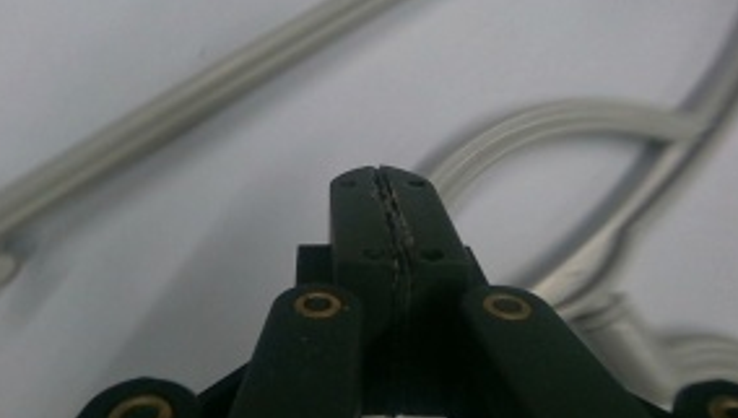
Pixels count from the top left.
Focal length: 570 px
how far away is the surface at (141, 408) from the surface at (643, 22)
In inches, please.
7.6 inches

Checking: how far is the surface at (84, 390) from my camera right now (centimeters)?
14.1 centimeters

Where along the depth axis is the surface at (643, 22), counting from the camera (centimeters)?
18.9 centimeters

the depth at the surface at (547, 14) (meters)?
0.185 meters

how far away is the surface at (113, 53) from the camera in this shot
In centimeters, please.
16.4 centimeters

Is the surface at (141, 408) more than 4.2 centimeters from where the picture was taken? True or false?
true

